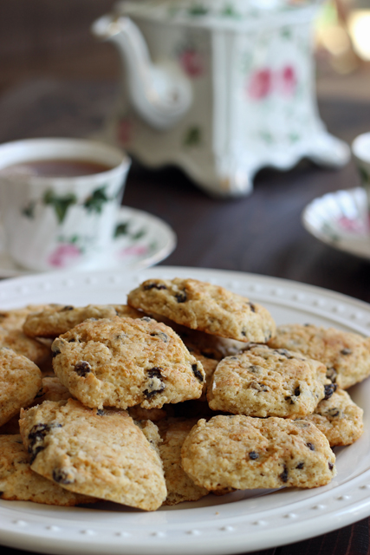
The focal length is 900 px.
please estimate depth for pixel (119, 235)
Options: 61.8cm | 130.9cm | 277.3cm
61.8cm
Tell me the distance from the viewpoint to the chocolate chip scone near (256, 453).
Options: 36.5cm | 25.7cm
36.5cm
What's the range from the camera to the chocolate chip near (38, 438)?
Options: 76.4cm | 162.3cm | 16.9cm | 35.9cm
35.9cm
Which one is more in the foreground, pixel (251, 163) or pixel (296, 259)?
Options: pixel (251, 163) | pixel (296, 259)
pixel (296, 259)
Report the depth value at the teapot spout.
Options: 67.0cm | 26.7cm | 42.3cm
67.0cm
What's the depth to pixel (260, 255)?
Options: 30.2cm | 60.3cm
60.3cm
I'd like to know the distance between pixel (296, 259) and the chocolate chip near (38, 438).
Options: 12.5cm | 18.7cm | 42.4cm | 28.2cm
28.2cm
